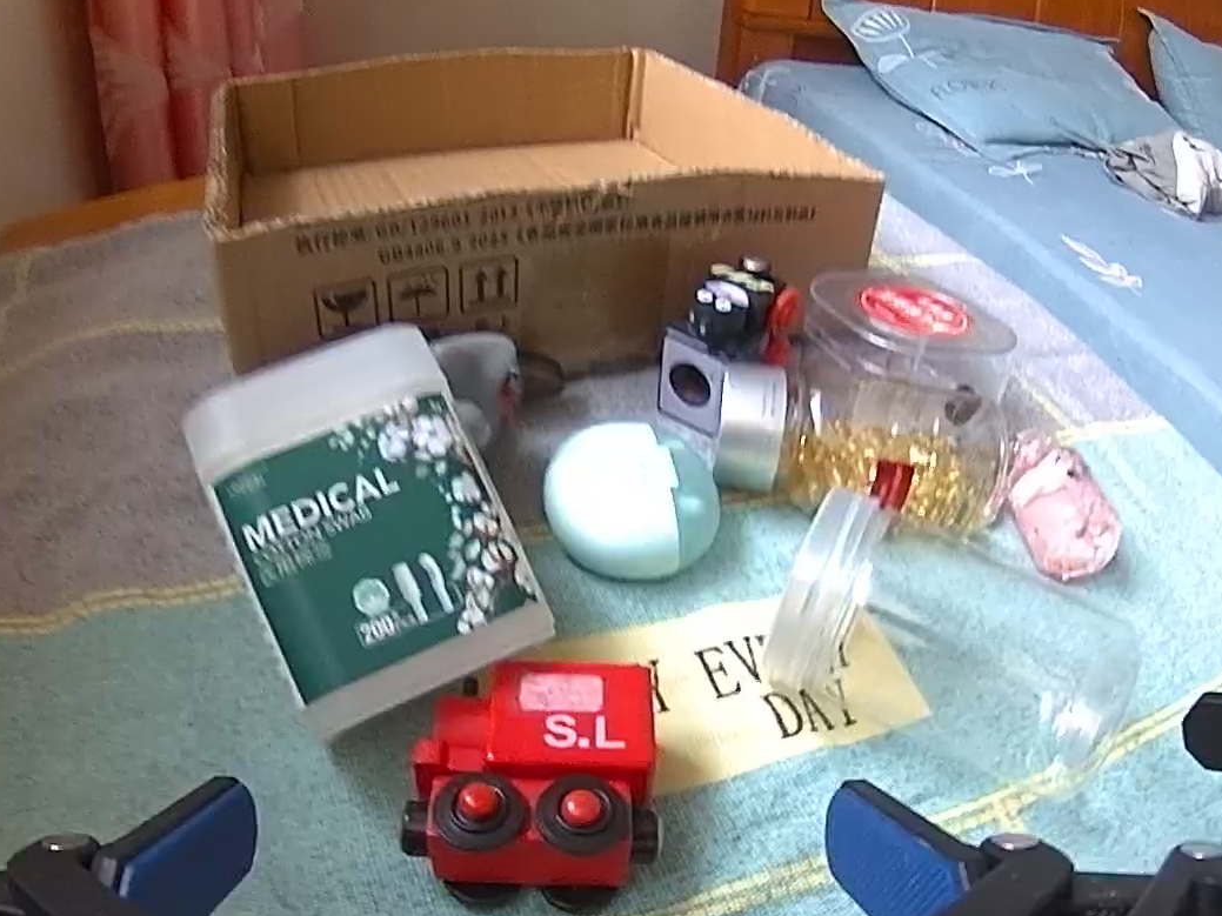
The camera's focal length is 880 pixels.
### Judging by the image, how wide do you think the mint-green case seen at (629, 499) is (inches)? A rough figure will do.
2 inches

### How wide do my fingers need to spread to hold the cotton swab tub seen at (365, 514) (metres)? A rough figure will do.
0.06 metres

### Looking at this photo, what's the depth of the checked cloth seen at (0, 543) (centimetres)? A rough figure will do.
25 centimetres

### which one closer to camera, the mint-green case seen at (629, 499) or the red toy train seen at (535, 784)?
the red toy train

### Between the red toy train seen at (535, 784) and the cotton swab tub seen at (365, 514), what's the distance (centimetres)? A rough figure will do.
7 centimetres

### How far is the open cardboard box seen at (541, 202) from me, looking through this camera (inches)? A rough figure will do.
10 inches

